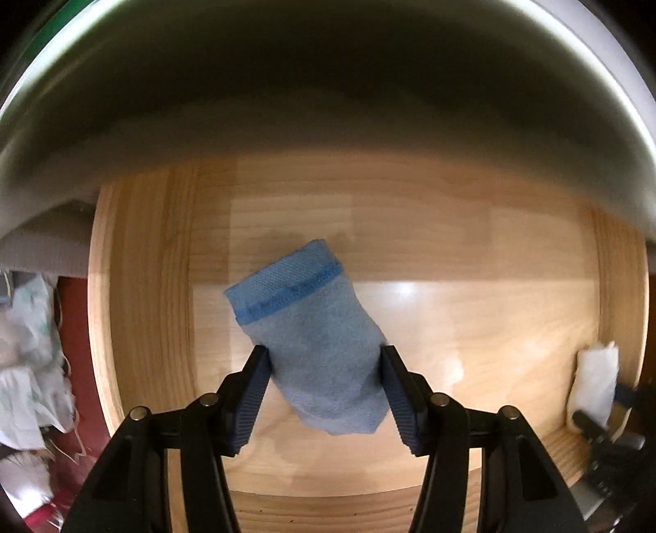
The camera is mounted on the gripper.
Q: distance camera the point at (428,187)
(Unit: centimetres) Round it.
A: 17
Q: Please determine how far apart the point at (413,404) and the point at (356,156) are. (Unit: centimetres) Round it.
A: 16
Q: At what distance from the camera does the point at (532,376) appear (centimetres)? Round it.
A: 16
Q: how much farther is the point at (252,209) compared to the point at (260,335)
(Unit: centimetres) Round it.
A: 5
